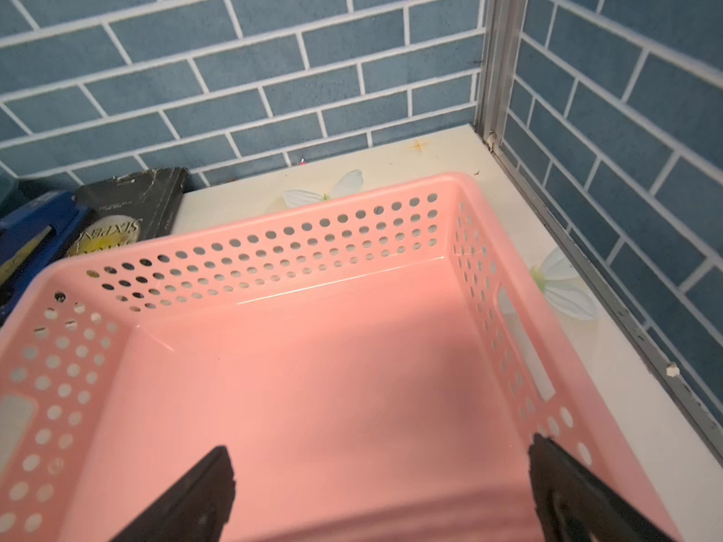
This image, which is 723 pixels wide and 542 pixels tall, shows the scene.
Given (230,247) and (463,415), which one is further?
(230,247)

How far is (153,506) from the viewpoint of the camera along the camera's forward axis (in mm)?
70

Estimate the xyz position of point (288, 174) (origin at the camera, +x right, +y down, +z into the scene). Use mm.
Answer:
(-97, -120, 418)

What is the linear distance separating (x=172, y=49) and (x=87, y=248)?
23.1 centimetres

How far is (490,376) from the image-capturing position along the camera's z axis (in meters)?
0.222

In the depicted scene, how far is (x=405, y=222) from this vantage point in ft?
0.864

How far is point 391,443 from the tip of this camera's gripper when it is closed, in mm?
128

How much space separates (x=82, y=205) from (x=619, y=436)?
1.825 ft

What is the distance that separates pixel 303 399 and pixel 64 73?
42.8 cm

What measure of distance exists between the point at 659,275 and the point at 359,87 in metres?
0.373

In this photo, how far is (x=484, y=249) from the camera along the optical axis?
206mm

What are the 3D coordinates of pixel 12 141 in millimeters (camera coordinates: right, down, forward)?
(-428, -148, 399)

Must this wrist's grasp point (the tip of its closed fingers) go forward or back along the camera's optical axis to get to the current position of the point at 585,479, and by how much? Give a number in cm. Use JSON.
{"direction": "back", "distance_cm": 2.5}

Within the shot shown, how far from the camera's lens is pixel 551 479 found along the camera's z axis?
7.7cm

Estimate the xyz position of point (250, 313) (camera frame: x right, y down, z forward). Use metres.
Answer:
(-0.105, 0.038, 0.293)

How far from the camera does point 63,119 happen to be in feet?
1.279

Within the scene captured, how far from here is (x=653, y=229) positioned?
24.4 cm

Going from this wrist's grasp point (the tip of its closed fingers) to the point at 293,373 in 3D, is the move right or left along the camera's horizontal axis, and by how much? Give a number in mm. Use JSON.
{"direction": "left", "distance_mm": 60}

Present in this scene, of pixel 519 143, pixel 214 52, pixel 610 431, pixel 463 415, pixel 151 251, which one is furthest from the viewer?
pixel 519 143

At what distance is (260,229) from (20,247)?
0.279 metres

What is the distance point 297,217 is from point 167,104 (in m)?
0.280

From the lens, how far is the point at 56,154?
1.363ft

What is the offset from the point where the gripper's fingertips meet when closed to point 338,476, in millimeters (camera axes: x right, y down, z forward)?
(-20, 74, 107)

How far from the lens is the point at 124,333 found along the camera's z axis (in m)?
0.293

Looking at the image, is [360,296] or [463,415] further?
[360,296]

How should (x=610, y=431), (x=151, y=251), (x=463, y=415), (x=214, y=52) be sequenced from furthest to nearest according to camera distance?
(x=214, y=52)
(x=151, y=251)
(x=463, y=415)
(x=610, y=431)

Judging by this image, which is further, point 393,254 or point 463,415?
point 393,254
